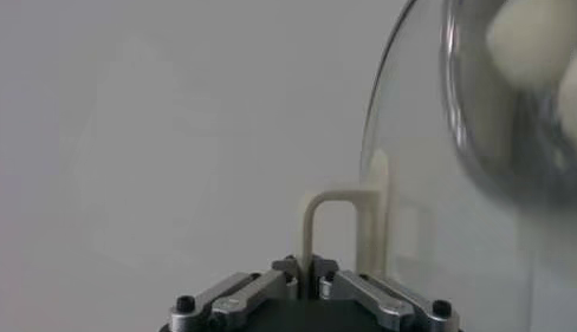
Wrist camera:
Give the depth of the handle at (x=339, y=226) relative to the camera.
In camera coordinates, the handle at (x=339, y=226) has a depth of 55.3 centimeters.
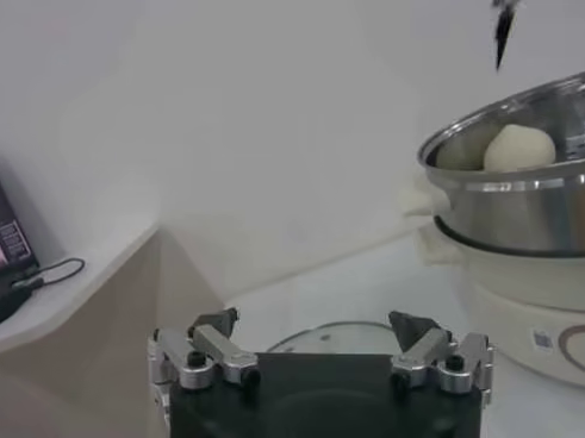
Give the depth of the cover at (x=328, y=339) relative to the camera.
In camera coordinates, the cover at (x=328, y=339) has a depth of 56.5 centimeters.
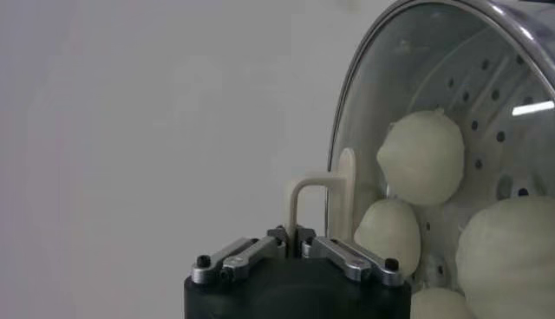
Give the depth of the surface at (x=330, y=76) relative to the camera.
In camera coordinates, the surface at (x=330, y=76) has a depth of 50.9 centimeters.
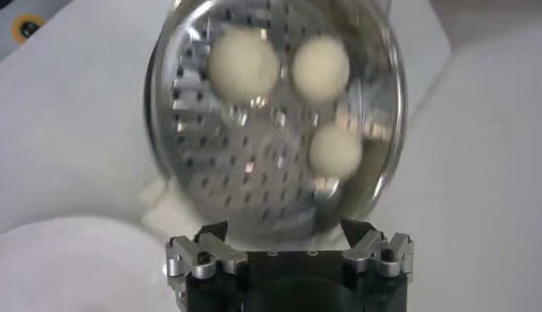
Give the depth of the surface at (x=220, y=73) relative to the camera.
In camera coordinates, the surface at (x=220, y=73) has a depth of 28.3 centimeters.
